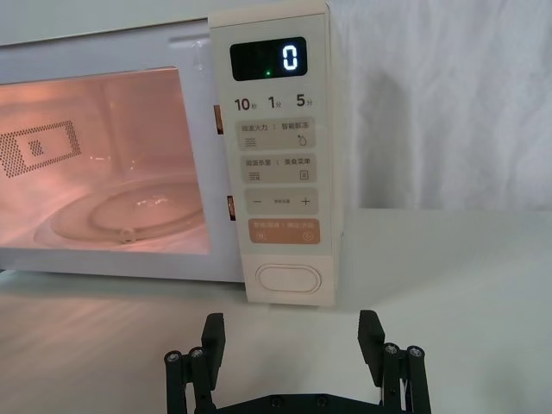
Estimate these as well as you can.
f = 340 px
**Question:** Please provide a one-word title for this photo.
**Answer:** Microwave

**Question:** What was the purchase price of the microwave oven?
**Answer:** The photo cannot show this.

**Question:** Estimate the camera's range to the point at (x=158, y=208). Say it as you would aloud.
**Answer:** forty-four centimetres

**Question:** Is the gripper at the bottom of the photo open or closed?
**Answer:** It is open.

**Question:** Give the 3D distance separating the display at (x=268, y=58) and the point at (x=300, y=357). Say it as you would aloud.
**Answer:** twenty-two centimetres

